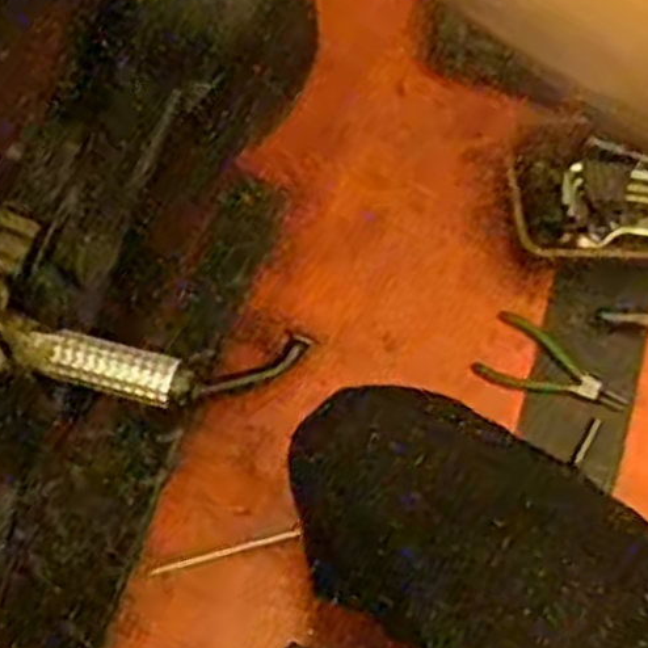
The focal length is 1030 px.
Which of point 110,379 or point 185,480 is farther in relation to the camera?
point 185,480

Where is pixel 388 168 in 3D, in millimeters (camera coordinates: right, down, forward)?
(60, -145, 962)

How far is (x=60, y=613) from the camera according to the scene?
86.0 centimetres

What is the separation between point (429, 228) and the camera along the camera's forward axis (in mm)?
975

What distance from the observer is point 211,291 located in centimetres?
92.4

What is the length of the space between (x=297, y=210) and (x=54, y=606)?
405 mm

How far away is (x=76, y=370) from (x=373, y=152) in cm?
51.1

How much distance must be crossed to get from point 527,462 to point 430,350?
0.843 feet

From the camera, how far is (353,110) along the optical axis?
0.952 m

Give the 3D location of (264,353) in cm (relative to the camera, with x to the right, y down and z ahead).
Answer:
(-5.4, 2.7, 93.3)

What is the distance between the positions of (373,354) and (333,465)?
0.209 m

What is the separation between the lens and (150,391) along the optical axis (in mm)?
507

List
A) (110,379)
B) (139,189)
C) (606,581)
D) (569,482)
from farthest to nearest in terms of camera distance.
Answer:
(139,189)
(569,482)
(606,581)
(110,379)

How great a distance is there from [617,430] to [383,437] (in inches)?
11.55

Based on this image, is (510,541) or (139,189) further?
(139,189)

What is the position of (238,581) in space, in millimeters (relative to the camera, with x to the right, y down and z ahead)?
(-74, 221, 887)

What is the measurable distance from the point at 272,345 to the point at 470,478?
0.283 metres

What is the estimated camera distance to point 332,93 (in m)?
0.953

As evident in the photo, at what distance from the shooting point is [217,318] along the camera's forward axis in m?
0.925

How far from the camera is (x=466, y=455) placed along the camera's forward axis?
2.364 feet

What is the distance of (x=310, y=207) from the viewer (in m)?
0.959

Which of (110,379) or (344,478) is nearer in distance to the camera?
(110,379)

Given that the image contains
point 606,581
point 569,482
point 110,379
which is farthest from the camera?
point 569,482
